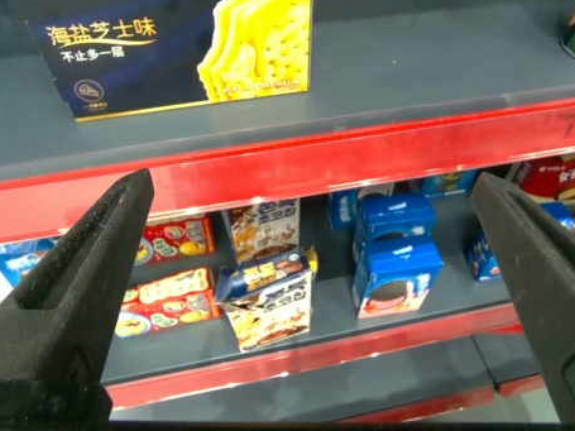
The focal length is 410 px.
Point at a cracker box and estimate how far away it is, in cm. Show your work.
Position in the image: (158, 43)
Opposite edges: (39, 48), (308, 48)
Apparent size = 308 - 39 = 269 px
Physical size ≈ 16.0 cm
Distance = focal length * physical size / apparent size = 410 * 16.0 / 269 = 24.4 cm
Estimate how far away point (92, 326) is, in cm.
8.6
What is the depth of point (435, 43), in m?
0.33
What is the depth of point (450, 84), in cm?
29.3
